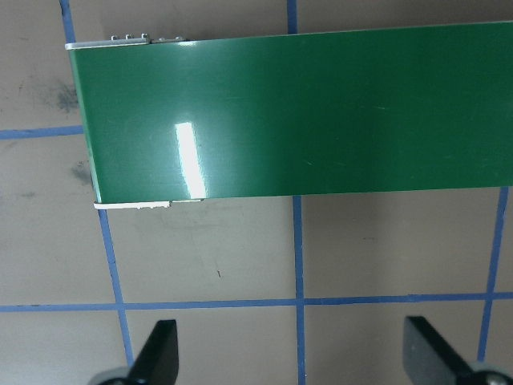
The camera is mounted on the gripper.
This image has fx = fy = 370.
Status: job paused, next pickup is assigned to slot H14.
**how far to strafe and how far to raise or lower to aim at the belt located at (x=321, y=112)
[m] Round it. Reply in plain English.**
Jog 0.05 meters to the right and 0.11 meters up.

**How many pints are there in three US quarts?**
There are six pints in three US quarts.

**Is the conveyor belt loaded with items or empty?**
Empty

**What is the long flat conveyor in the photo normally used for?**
It is normally used to carry items from one place to another.

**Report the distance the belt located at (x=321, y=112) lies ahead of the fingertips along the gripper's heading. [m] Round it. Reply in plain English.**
0.20 meters along the approach axis.

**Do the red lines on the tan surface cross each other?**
The lines do cross each other, but they are blue, not red.

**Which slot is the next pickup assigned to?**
The next pickup is assigned to slot H14.

